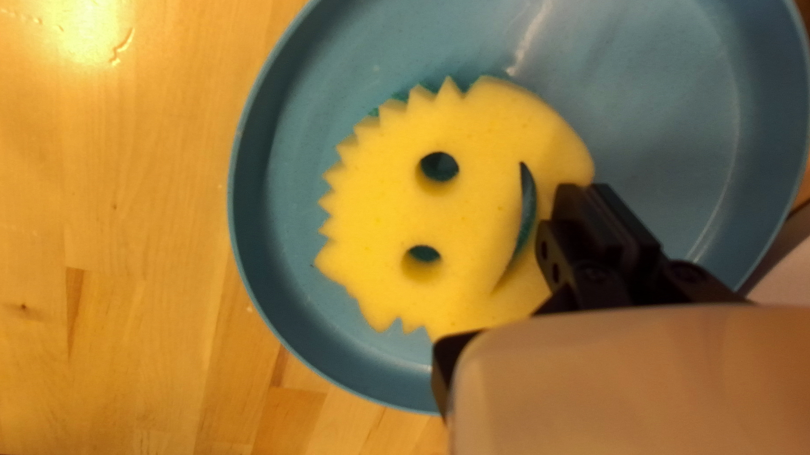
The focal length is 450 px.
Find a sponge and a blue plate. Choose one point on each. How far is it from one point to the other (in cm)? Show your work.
Sponge: pixel (380, 202), depth ≈ 16.4 cm
Blue plate: pixel (666, 110), depth ≈ 19.8 cm
Offset across the image ≈ 13.2 cm
Depth offset = 19.8 - 16.4 = 3.4 cm
Total distance = sqrt(offset across the image^2 + depth offset^2) = sqrt(13.2^2 + 3.4^2) = 13.6 cm
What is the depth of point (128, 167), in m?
0.189
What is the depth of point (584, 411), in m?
0.063
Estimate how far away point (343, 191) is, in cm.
16.3
